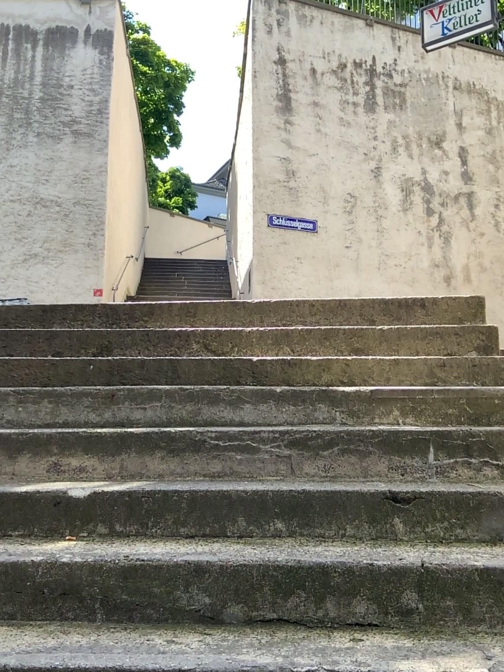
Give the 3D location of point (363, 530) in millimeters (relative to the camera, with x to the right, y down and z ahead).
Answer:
(315, 552, 1942)

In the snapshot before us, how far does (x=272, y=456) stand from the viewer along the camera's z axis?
2.31m

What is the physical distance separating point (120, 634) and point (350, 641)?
530mm

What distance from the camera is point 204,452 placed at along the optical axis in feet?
7.72

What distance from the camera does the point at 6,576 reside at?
5.85ft

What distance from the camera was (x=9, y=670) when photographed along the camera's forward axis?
142 cm

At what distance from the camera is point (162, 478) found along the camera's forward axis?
7.18 ft

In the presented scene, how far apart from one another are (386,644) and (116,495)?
958 millimetres

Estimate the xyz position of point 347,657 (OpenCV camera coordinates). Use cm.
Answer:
(20, 67, 143)

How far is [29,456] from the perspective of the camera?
2.38 m

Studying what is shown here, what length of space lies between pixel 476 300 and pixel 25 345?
7.28 feet

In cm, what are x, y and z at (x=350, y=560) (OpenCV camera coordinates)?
(26, 59, 180)

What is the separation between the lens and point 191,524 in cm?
200

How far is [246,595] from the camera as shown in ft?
5.63

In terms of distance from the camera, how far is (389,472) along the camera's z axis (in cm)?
218
